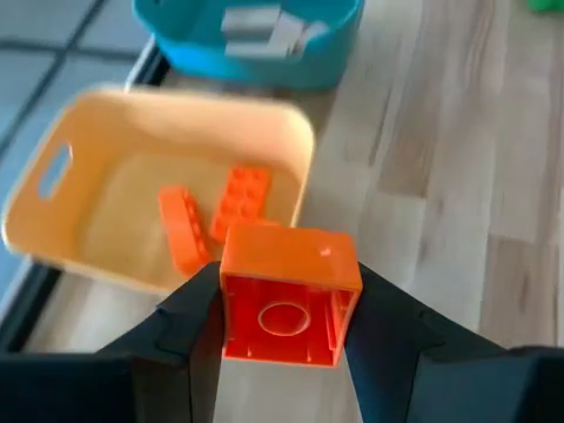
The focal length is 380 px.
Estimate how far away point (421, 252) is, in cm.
27.7
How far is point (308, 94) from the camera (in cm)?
36.2
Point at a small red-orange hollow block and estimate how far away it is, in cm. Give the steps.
Position in the image: (180, 217)
Edges: (166, 235), (200, 225)
Size in pixels = √((200 − 166)² + (235 − 225)²) = 35 px
Real size ≈ 2.6 cm
Distance = focal length × real size ÷ size in pixels = 380 × 2.6 ÷ 35 = 28.2 cm
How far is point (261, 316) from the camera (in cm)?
9.4
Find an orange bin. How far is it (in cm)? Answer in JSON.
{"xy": [146, 140], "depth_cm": 34.4}
